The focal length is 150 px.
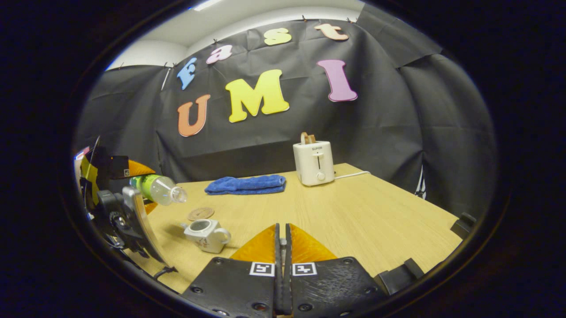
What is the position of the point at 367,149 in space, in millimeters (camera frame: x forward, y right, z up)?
(628, 421, 77)

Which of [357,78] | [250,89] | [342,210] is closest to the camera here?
[342,210]

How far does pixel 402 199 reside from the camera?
24.3 centimetres

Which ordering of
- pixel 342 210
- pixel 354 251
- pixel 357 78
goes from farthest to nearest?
pixel 357 78
pixel 342 210
pixel 354 251

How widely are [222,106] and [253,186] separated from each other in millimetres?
624

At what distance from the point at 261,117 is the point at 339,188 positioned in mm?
572

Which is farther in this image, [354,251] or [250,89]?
[250,89]

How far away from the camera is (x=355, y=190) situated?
0.38 m

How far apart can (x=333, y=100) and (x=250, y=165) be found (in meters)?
0.59

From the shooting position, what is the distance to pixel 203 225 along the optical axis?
0.648ft

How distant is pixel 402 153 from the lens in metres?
0.54

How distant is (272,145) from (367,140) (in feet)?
1.63

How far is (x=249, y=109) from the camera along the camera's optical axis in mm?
738

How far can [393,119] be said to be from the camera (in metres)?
0.53

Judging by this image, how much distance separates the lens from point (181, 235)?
0.22 metres

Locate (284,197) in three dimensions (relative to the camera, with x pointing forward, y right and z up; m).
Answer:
(0.432, -0.002, -0.126)

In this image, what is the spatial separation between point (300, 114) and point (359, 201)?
1.810ft

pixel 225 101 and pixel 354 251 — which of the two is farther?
pixel 225 101

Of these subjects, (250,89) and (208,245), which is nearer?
(208,245)

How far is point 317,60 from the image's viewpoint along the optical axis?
60.4 cm

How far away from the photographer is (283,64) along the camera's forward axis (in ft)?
2.17

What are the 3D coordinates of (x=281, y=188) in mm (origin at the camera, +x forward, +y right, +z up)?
(488, -13, -105)

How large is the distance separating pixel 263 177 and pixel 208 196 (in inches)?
10.40
